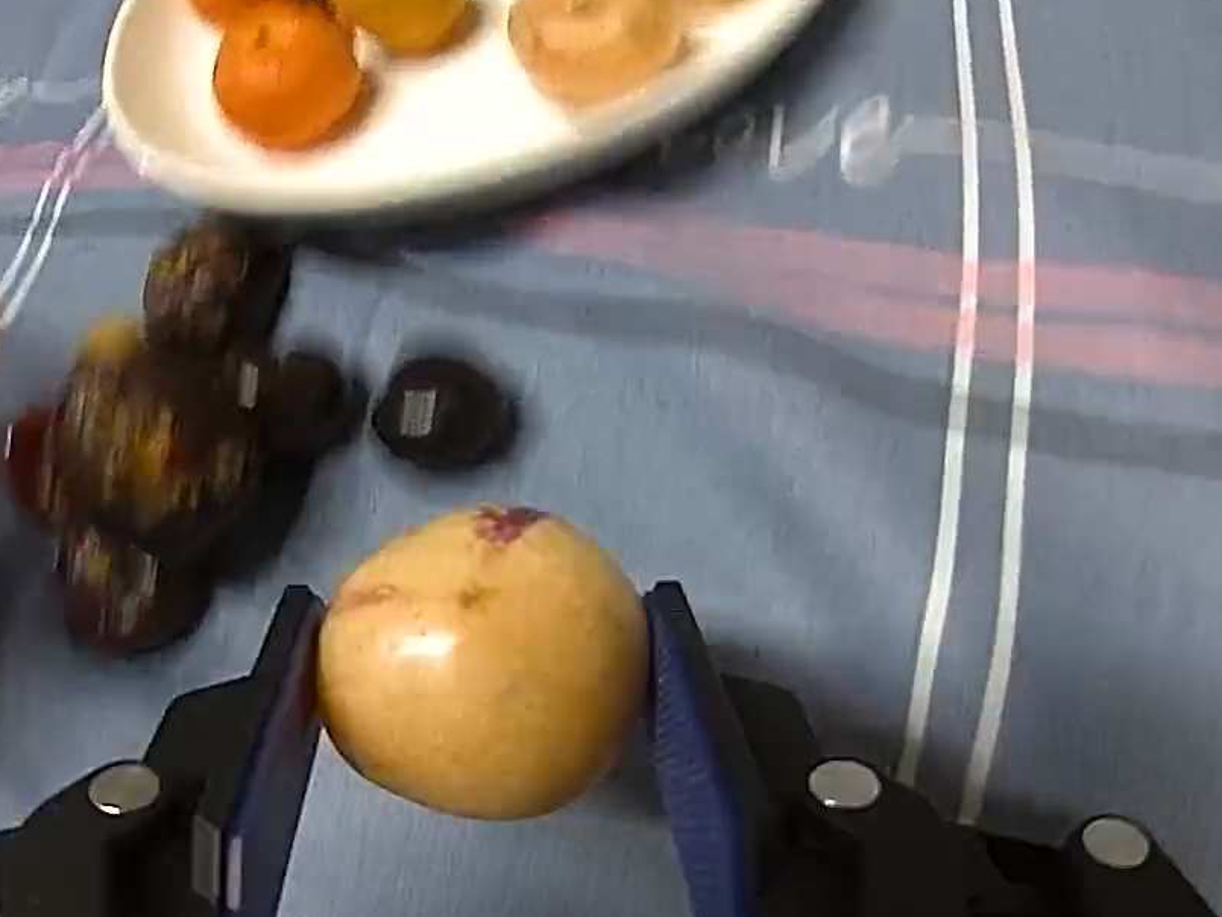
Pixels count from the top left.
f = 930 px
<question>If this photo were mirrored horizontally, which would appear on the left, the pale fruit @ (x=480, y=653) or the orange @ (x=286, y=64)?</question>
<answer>the pale fruit</answer>
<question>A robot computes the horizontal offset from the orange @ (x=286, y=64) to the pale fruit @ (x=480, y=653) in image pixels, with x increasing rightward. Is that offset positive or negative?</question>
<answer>positive</answer>
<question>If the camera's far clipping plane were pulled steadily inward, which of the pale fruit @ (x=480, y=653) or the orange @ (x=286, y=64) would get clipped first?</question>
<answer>the orange</answer>
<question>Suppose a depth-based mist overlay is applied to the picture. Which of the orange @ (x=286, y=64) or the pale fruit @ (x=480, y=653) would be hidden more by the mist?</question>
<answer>the orange</answer>
